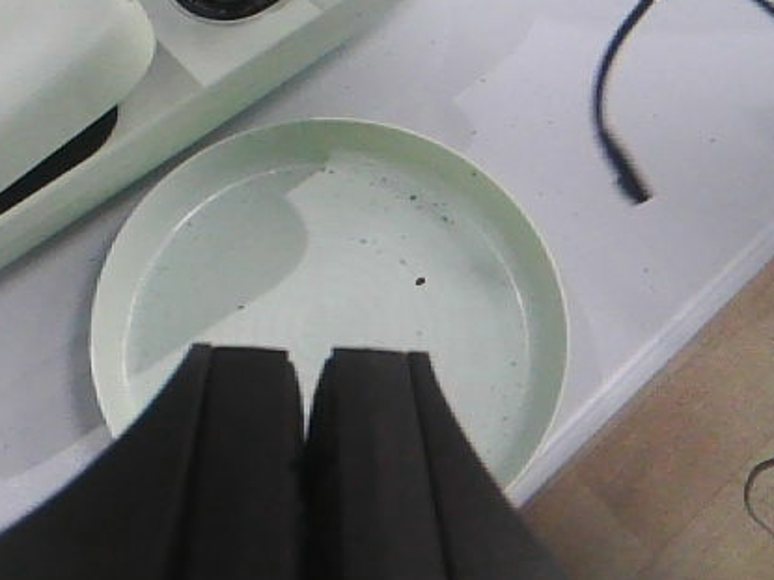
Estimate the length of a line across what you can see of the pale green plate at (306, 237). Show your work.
Physical size ≈ 18.3 cm
Opposite edges: (109, 259), (563, 320)
Size in pixels = sqrt((563 - 109)^2 + (320 - 259)^2) = 458 px
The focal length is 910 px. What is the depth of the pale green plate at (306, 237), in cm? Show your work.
Distance = focal length * physical size / size in pixels = 910 * 18.3 / 458 = 36.4 cm
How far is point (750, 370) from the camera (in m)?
1.164
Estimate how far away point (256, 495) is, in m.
0.087
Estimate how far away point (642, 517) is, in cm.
107.6
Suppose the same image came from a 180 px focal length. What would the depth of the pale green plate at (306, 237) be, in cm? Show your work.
Distance = focal length * physical size / size in pixels = 180 * 18.3 / 458 = 7.2 cm
